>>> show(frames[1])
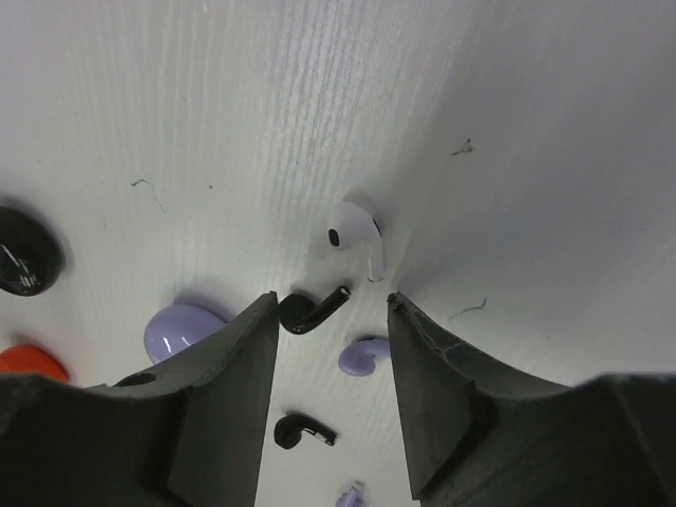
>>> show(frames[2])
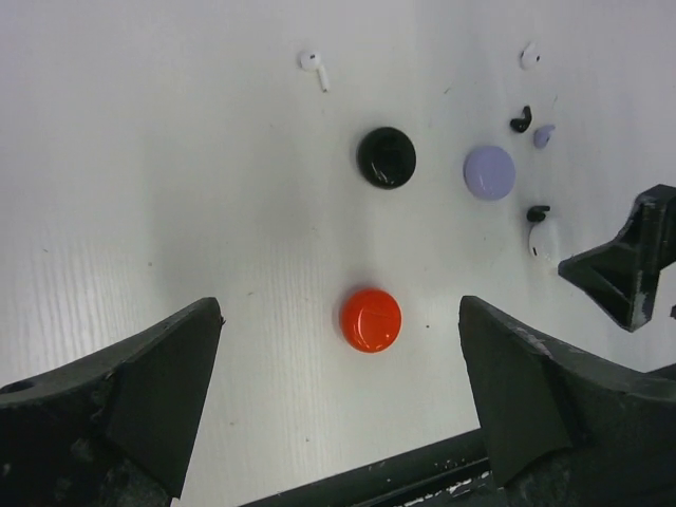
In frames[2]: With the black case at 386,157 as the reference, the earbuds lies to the right in the picture.
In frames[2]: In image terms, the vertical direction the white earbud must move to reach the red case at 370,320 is down.
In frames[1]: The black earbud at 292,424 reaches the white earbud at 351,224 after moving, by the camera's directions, 29mm to the right, 100mm up and 76mm back.
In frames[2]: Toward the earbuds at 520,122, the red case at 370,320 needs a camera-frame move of 148mm to the right, 174mm up and 81mm forward.
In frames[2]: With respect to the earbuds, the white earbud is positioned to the left in the frame.
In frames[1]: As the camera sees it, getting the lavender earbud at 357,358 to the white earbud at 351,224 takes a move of 3mm to the left, 52mm up and 26mm back.
